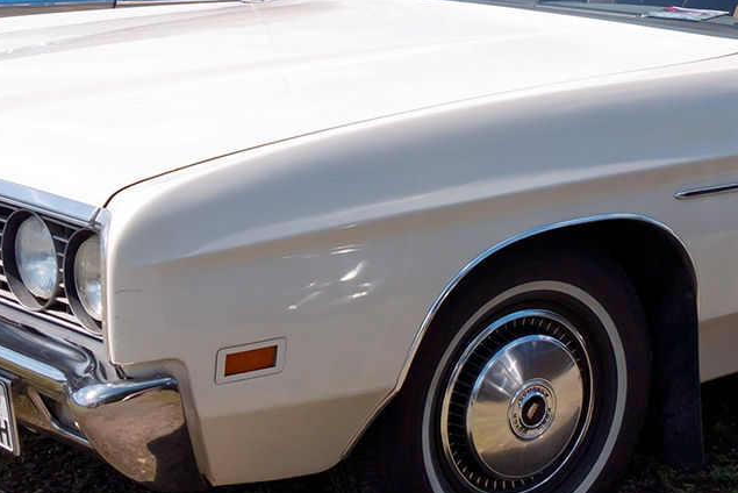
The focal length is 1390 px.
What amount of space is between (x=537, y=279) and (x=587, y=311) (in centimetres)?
20

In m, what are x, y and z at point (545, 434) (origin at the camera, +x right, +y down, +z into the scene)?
(0.39, 0.42, 3.12)

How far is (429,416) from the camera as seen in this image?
2888mm

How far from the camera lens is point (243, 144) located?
2603 millimetres

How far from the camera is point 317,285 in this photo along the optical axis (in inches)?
102

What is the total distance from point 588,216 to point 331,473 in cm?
76

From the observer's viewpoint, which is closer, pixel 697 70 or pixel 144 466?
pixel 144 466

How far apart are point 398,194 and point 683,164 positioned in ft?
2.55

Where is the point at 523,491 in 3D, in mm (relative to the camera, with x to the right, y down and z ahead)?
(348, 546, 3151)

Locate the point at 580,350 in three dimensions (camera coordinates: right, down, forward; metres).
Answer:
(0.48, 0.24, 3.14)

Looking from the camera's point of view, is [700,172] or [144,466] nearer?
[144,466]

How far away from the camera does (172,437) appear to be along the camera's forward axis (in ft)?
8.43

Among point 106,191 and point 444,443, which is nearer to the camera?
point 106,191

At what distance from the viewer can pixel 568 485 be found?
10.6 ft

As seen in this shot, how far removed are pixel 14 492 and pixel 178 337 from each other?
4.28 feet

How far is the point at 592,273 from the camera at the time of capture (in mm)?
3043

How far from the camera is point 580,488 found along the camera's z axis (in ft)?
10.6

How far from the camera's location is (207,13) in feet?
13.8

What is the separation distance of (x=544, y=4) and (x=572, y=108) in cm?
104

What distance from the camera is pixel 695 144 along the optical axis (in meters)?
3.10

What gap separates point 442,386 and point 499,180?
17.6 inches
